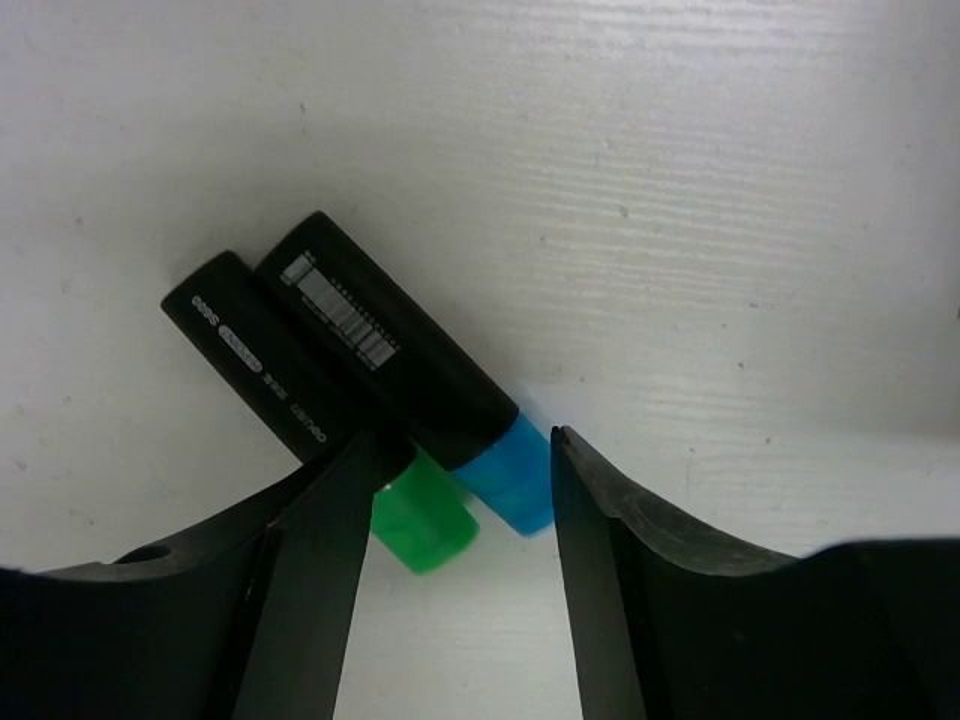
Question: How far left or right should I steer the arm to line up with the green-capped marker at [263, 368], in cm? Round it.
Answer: left by 5

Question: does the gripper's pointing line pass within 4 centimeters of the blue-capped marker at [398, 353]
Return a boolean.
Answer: True

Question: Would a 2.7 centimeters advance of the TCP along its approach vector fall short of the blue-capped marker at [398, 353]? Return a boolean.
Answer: False

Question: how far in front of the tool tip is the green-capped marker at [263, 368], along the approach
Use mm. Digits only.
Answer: 14

